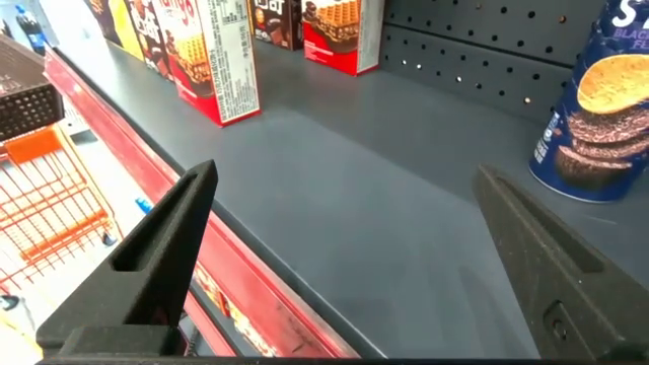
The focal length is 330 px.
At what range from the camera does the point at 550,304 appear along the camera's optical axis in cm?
8.2

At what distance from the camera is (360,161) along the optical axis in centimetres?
30.6

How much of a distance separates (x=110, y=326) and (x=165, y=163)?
11.11 inches

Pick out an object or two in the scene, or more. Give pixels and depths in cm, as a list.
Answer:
- grey shelf [336, 223]: 25.3 cm

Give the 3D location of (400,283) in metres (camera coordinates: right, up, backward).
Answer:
(0.049, -0.065, -0.214)

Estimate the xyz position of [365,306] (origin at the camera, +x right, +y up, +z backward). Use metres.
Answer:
(0.025, -0.076, -0.202)

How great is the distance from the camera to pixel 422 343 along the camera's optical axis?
186 mm

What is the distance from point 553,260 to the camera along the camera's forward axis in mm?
81

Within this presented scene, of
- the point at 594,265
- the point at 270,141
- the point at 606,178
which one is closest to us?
the point at 594,265

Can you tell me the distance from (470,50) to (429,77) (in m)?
0.061

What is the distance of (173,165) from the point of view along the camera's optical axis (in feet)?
1.005

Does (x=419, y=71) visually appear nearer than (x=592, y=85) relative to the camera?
No

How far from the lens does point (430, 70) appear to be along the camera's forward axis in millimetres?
421

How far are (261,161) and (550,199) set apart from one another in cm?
24.5

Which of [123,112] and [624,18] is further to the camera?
[123,112]

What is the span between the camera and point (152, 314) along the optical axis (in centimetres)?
7.5

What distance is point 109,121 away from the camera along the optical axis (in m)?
0.369
